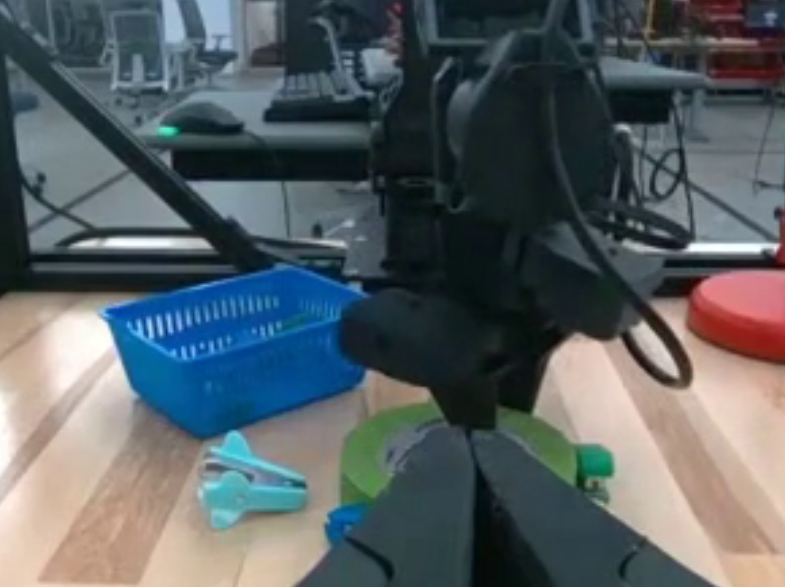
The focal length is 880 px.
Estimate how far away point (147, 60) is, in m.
4.226
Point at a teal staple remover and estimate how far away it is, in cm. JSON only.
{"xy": [250, 485], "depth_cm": 43.2}
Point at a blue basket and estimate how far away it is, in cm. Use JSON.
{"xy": [231, 355], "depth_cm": 49.6}
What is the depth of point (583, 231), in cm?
36.1
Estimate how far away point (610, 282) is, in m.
0.392
